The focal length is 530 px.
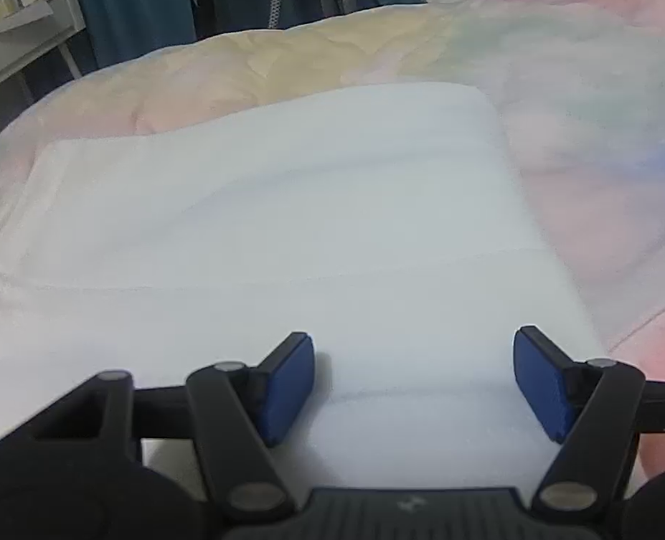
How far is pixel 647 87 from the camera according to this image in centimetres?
29.5

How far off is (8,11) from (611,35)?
1.893 m

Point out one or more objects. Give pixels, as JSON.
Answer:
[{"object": "white garment", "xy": [277, 203]}]

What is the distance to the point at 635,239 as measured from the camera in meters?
0.214

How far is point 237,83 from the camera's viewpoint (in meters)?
0.480

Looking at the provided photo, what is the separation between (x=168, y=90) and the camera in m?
0.501

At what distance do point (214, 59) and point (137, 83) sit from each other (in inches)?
3.59

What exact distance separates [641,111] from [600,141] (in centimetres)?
4.5

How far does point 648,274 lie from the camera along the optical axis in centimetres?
19.6

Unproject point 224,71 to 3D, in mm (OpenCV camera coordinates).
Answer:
(-114, -197, 506)

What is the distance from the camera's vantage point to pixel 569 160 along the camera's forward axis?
0.885 ft

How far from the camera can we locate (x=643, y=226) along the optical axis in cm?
21.7

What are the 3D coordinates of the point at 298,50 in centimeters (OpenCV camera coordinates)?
(-3.9, -21.8, 50.3)

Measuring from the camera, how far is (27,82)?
71.05 inches
